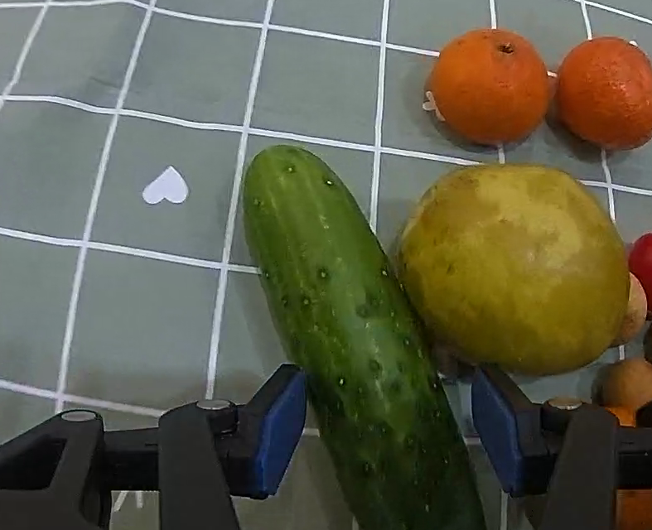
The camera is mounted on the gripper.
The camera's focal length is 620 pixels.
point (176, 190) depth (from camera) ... 20 cm
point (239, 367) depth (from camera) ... 19 cm
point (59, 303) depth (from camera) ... 18 cm
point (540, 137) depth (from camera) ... 22 cm
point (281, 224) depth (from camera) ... 17 cm
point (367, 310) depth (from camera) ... 16 cm
